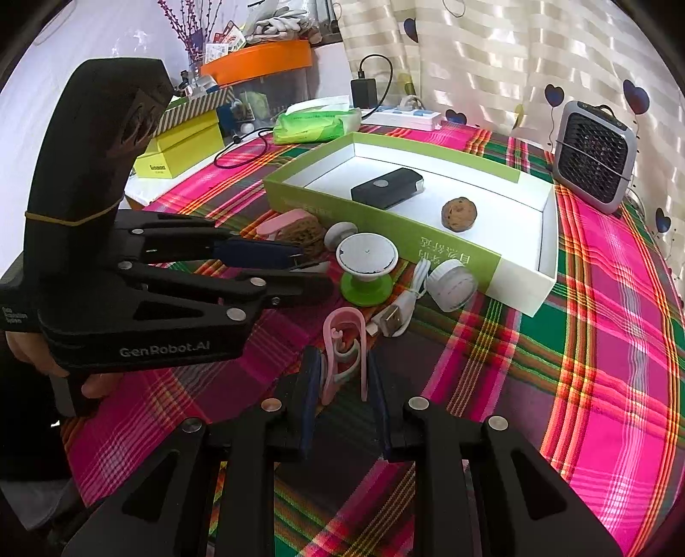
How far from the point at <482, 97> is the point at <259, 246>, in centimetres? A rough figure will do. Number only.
51
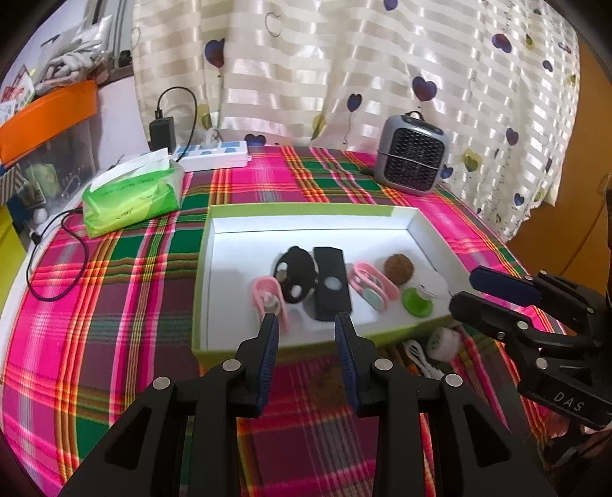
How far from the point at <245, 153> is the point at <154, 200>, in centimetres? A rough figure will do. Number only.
19
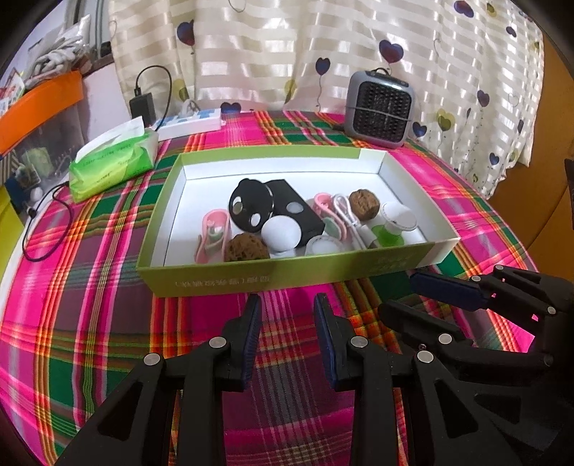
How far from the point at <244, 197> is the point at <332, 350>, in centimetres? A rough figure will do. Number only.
14
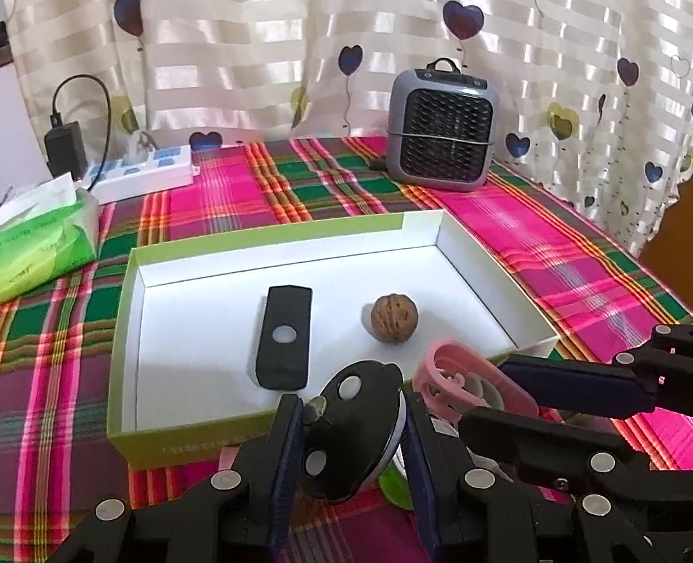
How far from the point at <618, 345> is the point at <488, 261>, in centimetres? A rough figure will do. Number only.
13
